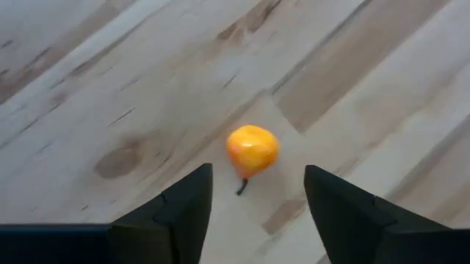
The picture puts the small orange fruit at a depth of 5.4 in.
